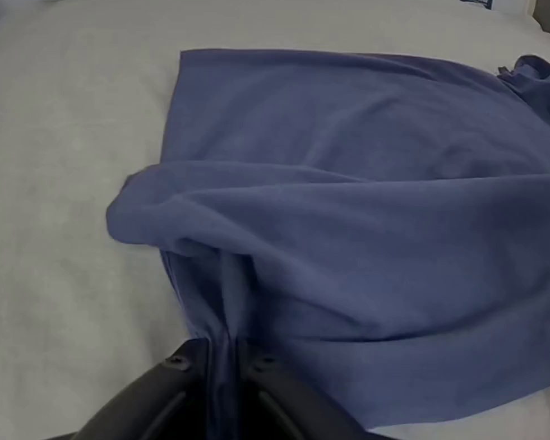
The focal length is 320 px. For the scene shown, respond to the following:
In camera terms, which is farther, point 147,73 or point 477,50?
point 477,50

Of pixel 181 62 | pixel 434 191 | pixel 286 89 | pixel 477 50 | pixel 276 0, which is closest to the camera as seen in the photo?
pixel 434 191

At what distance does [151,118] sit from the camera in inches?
9.03

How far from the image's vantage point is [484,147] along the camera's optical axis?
22.2 centimetres

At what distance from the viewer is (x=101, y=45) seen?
0.341 m

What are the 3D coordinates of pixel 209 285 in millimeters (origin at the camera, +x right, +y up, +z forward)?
(-28, -29, 135)

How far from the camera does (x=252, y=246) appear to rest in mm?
139

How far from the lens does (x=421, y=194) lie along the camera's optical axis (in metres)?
0.172

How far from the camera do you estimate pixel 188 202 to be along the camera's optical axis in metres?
0.153

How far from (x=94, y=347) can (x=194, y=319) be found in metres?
0.053

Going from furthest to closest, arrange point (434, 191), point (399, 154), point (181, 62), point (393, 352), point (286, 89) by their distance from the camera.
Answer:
point (181, 62) > point (286, 89) > point (399, 154) > point (434, 191) > point (393, 352)

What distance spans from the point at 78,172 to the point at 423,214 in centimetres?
22.1

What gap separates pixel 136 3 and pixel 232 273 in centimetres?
66.6

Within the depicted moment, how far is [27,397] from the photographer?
10.1 centimetres

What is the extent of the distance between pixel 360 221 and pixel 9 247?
20.4cm

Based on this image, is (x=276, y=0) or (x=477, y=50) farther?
(x=276, y=0)

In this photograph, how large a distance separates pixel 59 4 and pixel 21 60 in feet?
1.768

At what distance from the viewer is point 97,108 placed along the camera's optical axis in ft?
0.781

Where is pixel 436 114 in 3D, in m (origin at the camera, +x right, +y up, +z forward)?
(0.140, 0.086, 0.243)

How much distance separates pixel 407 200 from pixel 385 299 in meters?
0.059

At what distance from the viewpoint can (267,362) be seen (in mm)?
91

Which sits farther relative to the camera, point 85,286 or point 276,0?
point 276,0

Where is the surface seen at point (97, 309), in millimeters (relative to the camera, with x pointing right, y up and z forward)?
(-85, -45, 135)
